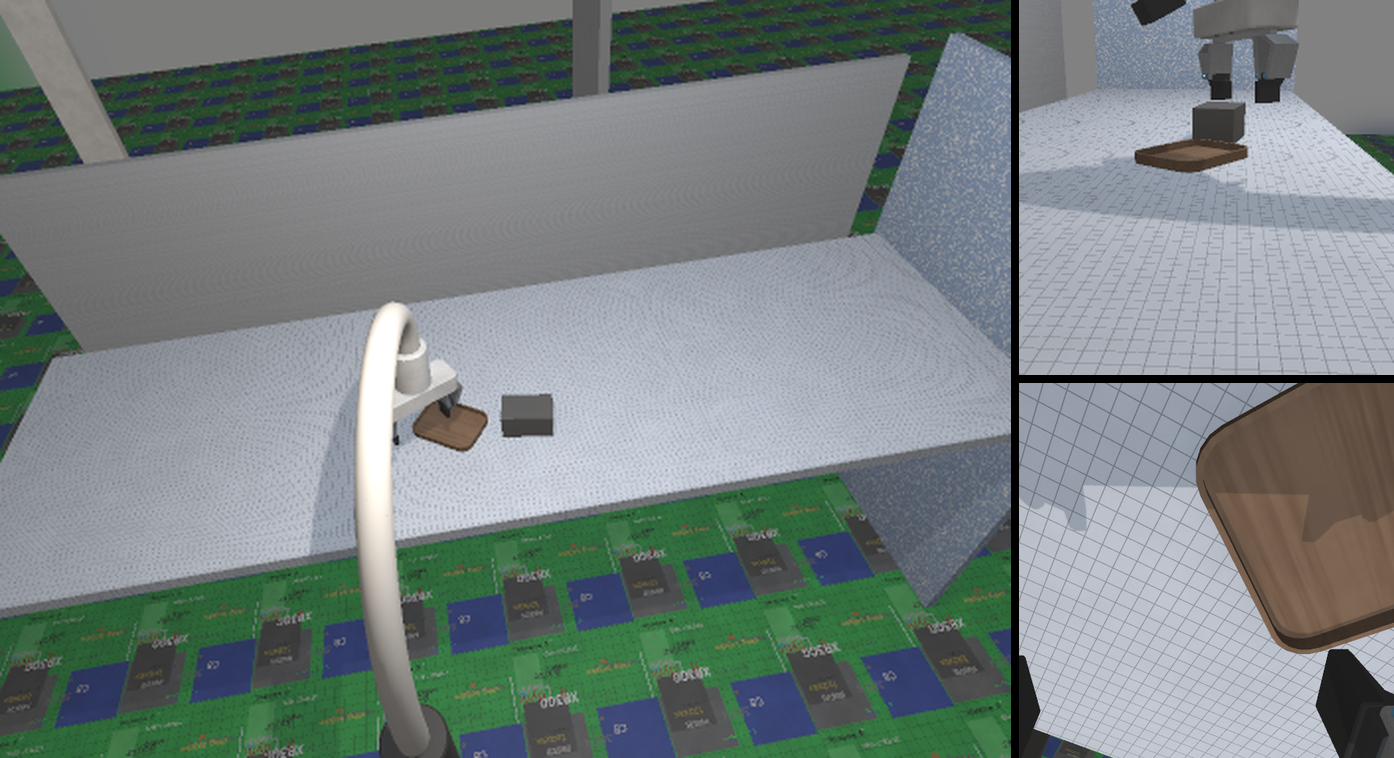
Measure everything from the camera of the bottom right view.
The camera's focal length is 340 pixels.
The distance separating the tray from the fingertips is 103 millimeters.
